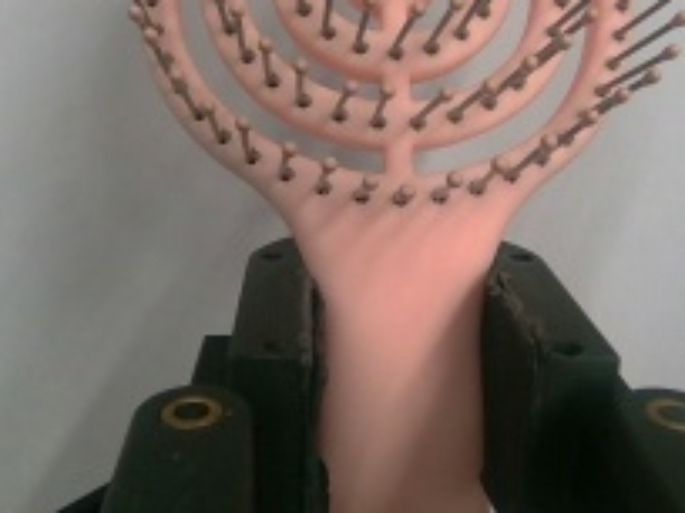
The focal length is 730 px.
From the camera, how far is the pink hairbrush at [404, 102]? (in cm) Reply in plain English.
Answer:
Along the camera's viewing axis, the pink hairbrush at [404, 102] is 8.2 centimetres out.
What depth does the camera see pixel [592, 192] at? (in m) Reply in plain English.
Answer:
Pixel [592, 192] lies at roughly 0.158 metres from the camera.
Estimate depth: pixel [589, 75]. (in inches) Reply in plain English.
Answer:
From where the picture was taken, pixel [589, 75] is about 3.4 inches away.
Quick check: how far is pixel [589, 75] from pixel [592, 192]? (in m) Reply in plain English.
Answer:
Taking depth into account, pixel [589, 75] and pixel [592, 192] are 0.077 metres apart.
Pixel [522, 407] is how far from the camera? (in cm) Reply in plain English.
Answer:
Measured from the camera, pixel [522, 407] is 7.7 centimetres away.
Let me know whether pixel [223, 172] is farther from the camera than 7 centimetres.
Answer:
Yes.
